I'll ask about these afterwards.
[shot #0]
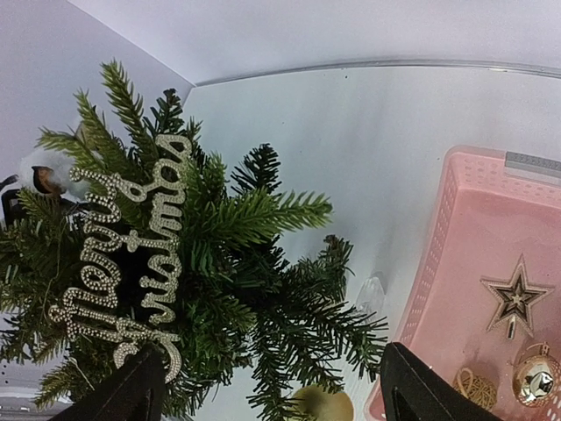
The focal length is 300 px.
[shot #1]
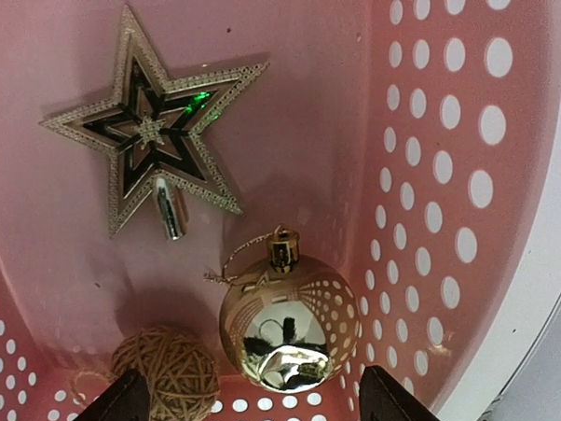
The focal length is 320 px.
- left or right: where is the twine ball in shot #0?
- Right.
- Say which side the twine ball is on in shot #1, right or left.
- Left.
